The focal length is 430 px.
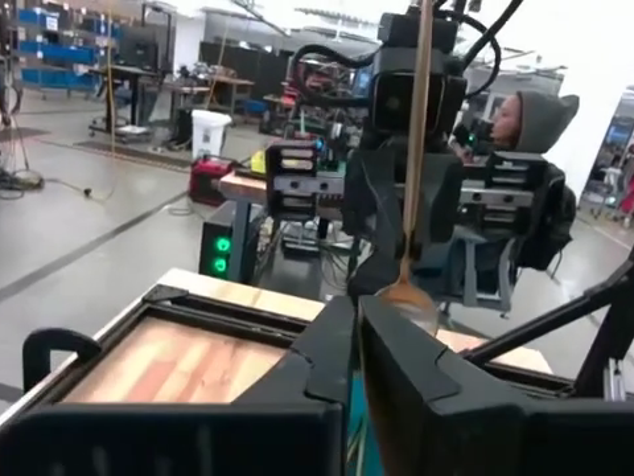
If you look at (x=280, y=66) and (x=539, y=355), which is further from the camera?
(x=280, y=66)

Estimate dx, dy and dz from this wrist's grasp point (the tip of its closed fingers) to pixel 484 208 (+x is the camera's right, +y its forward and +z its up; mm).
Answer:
(105, 185, 40)

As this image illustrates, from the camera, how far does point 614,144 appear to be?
5.218 meters

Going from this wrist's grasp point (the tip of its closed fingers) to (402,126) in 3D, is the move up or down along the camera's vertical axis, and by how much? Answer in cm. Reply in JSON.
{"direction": "up", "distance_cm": 9.5}

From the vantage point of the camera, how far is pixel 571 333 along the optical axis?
9.154 ft

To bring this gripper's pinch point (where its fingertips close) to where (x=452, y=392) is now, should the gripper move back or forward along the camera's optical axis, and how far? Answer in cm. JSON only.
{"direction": "back", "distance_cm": 5.0}

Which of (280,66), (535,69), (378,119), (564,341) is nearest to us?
(378,119)

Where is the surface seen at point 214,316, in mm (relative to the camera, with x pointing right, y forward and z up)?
(-176, 736, -135)

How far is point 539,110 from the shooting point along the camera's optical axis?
1754 millimetres

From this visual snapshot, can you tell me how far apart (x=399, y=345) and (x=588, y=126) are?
5383 mm

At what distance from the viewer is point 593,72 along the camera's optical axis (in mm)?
4423

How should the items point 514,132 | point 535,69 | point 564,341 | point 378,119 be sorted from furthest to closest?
point 535,69, point 564,341, point 514,132, point 378,119

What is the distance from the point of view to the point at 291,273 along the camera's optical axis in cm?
272.9

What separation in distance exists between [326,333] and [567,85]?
5.460m

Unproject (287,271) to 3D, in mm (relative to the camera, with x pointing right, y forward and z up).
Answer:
(-190, 2738, -215)

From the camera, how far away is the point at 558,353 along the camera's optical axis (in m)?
2.512

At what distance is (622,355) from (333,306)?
28.37 inches

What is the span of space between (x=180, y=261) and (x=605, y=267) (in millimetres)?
3931

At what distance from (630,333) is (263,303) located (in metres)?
0.596

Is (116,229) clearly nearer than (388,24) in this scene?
No

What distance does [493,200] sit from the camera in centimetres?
29.1

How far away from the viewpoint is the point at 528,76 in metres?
4.702

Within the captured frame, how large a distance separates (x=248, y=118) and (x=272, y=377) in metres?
5.717

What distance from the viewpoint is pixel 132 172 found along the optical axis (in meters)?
4.656

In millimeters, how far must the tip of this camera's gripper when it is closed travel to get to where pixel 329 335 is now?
30

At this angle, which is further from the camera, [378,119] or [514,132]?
[514,132]

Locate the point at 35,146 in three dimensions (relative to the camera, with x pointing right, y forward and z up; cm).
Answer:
(-321.1, 484.1, 104.4)
